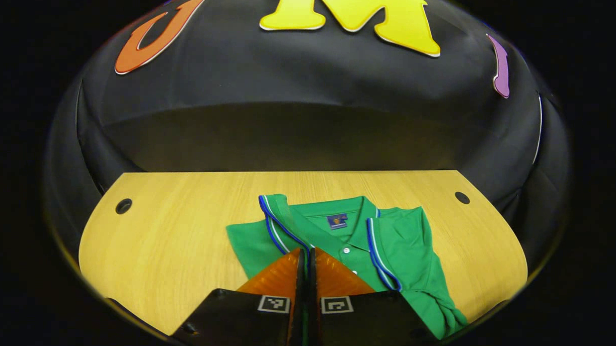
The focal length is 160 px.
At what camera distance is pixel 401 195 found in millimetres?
275

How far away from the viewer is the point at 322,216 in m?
0.205

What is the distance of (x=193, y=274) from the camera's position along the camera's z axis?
0.405ft

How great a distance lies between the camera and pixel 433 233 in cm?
20.1

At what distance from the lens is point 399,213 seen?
0.722ft

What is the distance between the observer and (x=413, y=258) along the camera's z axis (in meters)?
0.158

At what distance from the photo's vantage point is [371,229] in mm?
188

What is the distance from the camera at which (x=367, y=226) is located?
194 millimetres

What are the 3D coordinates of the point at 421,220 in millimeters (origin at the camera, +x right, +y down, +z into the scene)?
(193, 90, 213)

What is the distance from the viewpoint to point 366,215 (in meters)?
0.207

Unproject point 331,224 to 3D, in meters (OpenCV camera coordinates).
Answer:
(0.031, 0.075, 0.196)

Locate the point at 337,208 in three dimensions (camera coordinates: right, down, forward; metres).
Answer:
(0.041, 0.056, 0.218)
